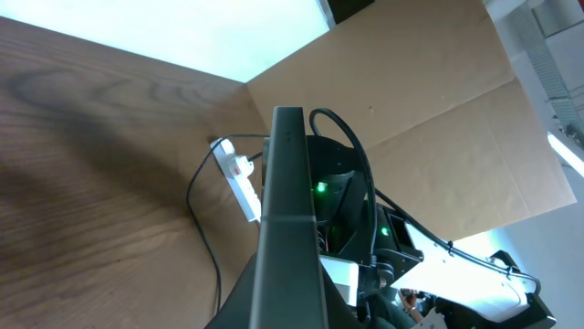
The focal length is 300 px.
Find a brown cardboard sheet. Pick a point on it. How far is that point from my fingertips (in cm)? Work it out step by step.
Where the fingertips would meet: pixel (291, 270), depth ≈ 9.5 cm
Brown cardboard sheet: pixel (467, 169), depth ≈ 91.7 cm
Forward = object depth − fingertip depth = 91.7 − 9.5 = 82.2 cm
Right of the fingertips ≈ 54.0 cm
Down from the fingertips ≈ -2.0 cm
Total distance = √(forward² + right² + down²) = √(82.2² + 54.0² + (-2.0)²) = 98.4 cm
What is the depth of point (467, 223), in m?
0.941
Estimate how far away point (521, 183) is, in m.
0.881
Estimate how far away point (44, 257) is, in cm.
29.9
